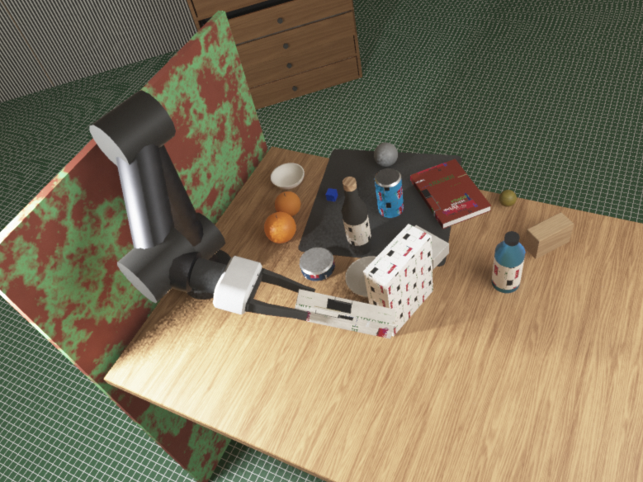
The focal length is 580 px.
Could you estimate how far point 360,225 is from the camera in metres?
1.35

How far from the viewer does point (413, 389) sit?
119.4cm

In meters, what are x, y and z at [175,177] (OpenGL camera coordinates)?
(-0.300, 0.131, -1.185)

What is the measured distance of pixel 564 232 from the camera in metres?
1.32

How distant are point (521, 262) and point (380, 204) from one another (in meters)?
0.39

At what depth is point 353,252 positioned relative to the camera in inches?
56.58

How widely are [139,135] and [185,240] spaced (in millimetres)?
209

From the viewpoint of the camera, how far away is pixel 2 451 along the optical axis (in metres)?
2.18

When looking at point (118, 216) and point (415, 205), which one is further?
point (415, 205)

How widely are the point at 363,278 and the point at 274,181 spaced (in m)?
0.43

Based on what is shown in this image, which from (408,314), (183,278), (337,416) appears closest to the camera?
(183,278)

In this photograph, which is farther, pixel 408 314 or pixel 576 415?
pixel 408 314

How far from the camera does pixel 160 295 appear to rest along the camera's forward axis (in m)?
1.09

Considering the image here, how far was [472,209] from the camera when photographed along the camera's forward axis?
1447 millimetres

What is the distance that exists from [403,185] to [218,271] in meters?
0.67

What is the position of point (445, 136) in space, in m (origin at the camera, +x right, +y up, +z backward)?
(0.620, 0.523, -2.883)

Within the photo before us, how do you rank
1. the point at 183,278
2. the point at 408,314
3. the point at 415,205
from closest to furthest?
the point at 183,278
the point at 408,314
the point at 415,205

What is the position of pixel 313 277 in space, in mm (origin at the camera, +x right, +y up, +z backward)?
(-20, -89, -1395)

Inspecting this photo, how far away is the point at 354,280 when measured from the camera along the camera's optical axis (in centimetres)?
138.0

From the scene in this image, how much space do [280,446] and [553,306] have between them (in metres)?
0.66

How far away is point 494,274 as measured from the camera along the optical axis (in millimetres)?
1286

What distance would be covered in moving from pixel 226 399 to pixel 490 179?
182.6 cm
